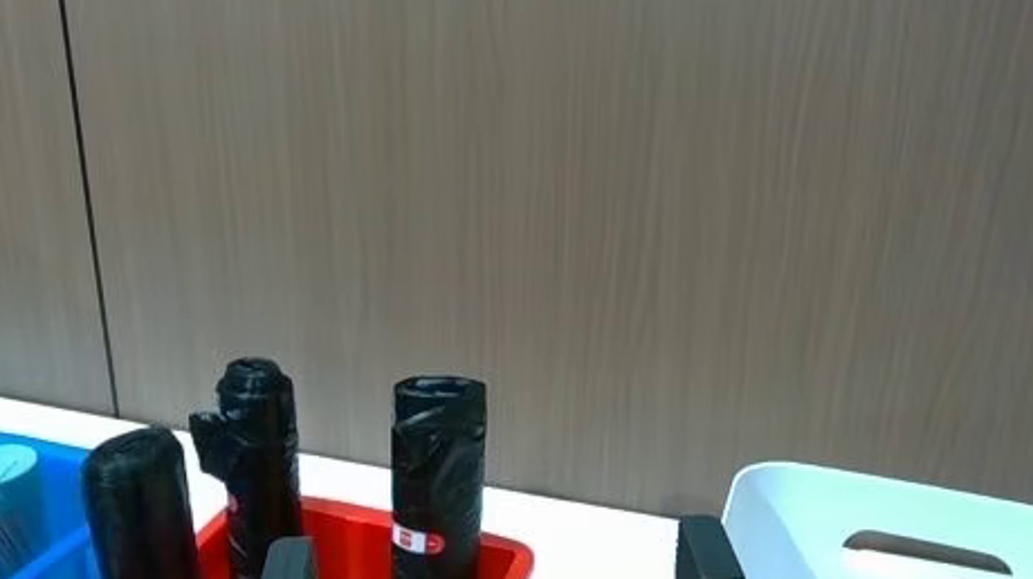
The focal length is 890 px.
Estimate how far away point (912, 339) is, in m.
0.53
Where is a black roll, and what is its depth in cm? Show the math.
Pixel: (439, 432)
Endpoints: (394, 538), (477, 540)
Span in pixels = √((477 - 394)² + (540 - 538)²) = 83 px
Actual span ≈ 4.1 cm
Distance = focal length × actual span / span in pixels = 890 × 4.1 / 83 = 44.0 cm
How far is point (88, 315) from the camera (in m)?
0.73
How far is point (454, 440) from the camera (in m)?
0.42
